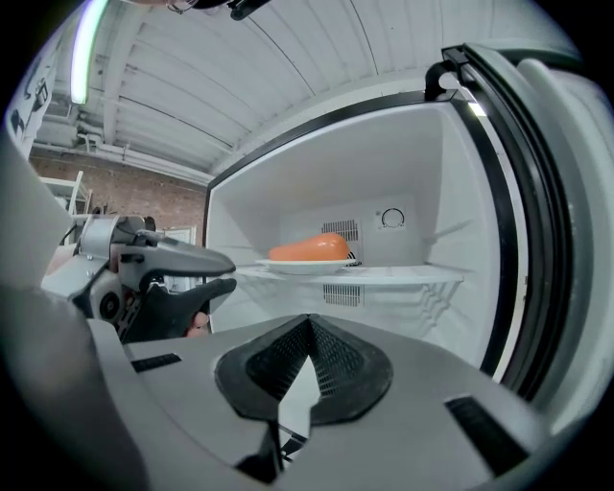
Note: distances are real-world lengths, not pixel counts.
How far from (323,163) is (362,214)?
6.53 inches

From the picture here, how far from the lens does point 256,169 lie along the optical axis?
0.621 ft

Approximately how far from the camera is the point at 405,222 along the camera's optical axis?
259 millimetres

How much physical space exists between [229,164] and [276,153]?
8.848 feet

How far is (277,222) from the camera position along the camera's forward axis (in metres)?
0.403

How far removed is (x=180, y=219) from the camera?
2070 mm

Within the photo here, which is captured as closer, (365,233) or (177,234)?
(365,233)

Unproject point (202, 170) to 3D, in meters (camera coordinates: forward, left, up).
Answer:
(2.455, 2.225, 1.564)

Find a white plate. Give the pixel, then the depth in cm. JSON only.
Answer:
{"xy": [307, 268], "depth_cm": 16.3}

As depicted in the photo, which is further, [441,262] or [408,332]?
[408,332]

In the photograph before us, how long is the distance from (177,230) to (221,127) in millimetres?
1553

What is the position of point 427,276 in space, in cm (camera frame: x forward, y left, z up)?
(11.3, -11.2, -3.1)

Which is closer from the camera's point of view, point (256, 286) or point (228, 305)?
point (228, 305)

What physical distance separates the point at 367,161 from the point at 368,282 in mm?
152

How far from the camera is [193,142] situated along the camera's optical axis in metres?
1.674

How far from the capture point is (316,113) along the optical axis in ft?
4.330

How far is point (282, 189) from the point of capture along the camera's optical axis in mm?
251

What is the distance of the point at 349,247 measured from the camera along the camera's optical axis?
318mm
